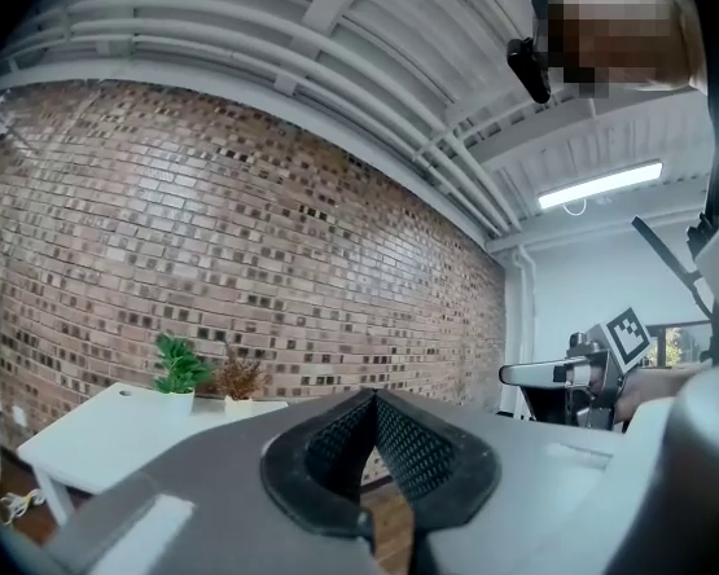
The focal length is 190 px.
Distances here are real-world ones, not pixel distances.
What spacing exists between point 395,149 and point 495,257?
6.552 feet

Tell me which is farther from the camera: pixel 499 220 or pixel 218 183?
pixel 499 220

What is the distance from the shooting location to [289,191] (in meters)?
1.00

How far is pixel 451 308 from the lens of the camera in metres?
1.68

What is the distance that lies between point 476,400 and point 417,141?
8.537ft

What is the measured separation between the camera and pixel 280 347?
2.888 ft

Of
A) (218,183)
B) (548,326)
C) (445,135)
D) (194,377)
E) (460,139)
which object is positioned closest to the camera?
(194,377)

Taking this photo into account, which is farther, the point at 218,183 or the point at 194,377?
the point at 218,183

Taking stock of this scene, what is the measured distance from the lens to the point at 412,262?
4.790ft

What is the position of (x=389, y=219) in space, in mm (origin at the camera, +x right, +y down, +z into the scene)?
(215, -502, 1388)

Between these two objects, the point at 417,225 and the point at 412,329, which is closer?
the point at 412,329

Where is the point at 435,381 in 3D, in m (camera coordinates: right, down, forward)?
(0.633, 0.782, 1.448)

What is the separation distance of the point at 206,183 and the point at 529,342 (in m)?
3.43

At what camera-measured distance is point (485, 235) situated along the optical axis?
239.2 centimetres

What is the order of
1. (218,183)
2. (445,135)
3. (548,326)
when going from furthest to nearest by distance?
1. (548,326)
2. (445,135)
3. (218,183)

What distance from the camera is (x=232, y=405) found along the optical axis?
1.881ft

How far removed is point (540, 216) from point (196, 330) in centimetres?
355.6

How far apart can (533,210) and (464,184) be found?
1.59m

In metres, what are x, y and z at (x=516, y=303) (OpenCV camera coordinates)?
(2.390, 0.222, 2.469)

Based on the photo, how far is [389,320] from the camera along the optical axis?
1.26m

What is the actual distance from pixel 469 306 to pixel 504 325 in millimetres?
1234

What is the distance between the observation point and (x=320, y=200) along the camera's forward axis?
110.4cm

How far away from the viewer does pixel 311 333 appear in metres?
0.97
